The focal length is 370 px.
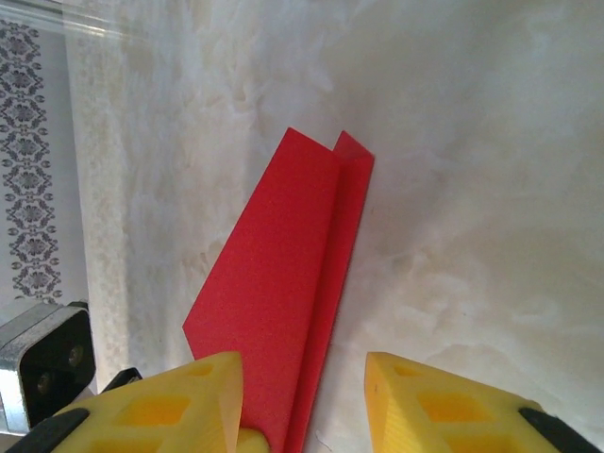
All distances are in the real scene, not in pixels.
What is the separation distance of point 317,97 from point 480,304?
0.347ft

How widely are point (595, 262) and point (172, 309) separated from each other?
0.306 metres

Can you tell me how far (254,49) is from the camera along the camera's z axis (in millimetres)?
197

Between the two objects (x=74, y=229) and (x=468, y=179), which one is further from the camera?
(x=74, y=229)

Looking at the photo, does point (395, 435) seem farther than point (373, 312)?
No

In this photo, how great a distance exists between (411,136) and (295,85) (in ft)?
0.229

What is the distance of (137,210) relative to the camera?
1.258 ft

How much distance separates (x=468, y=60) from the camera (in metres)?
0.110

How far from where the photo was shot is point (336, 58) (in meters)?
0.151

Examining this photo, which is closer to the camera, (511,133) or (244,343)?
(511,133)

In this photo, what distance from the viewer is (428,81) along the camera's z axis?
4.76 inches

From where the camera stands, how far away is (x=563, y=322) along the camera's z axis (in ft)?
0.316

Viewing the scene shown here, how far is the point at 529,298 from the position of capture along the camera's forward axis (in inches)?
4.03

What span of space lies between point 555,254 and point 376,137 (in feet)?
0.233

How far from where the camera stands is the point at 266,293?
14.9 centimetres

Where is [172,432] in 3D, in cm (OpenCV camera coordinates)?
(-2.0, 3.2, 5.8)

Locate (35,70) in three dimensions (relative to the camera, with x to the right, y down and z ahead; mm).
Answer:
(-487, -292, 670)

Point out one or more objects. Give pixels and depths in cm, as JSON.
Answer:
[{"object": "paper plane", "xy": [284, 274], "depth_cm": 14.8}]
